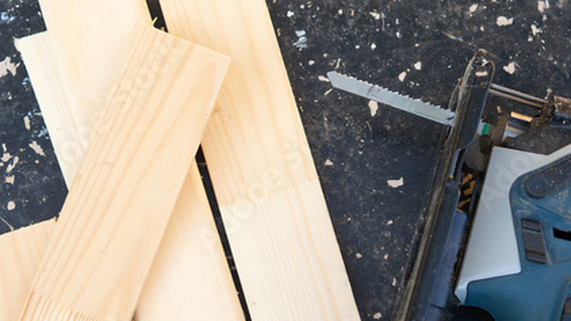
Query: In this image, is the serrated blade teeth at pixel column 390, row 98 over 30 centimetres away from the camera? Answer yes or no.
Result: yes
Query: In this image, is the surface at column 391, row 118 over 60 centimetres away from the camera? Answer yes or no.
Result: no
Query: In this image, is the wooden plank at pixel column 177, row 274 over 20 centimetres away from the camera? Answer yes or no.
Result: yes
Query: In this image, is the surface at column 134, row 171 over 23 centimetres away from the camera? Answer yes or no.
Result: yes
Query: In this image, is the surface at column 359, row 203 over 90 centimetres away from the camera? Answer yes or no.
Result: no
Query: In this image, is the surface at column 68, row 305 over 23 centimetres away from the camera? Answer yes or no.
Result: yes
